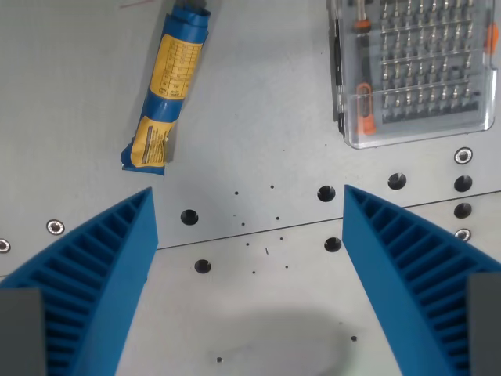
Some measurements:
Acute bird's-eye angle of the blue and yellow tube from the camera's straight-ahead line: 23 deg
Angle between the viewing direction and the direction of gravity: 26 deg
